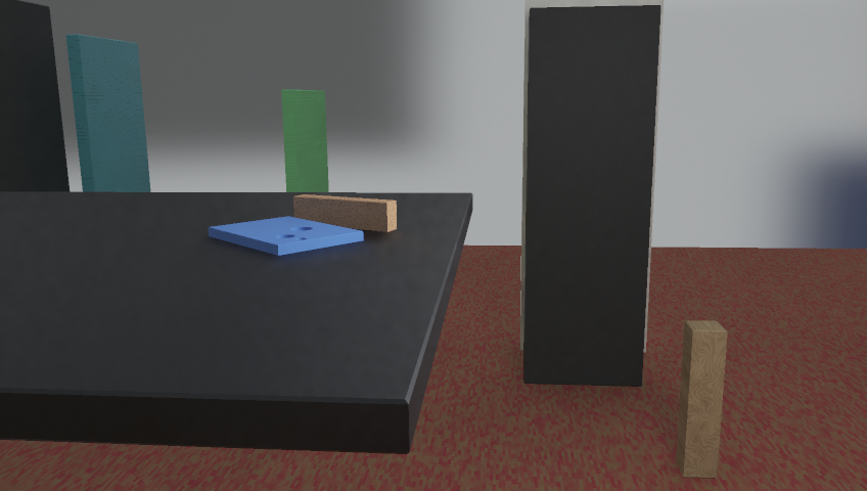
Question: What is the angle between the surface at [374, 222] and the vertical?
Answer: 0 degrees.

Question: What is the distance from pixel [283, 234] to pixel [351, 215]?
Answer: 105 mm.

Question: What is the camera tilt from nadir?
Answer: 78 degrees.

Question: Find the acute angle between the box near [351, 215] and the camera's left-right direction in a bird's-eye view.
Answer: 28 degrees.

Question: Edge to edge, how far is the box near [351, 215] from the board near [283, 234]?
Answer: 6 mm.

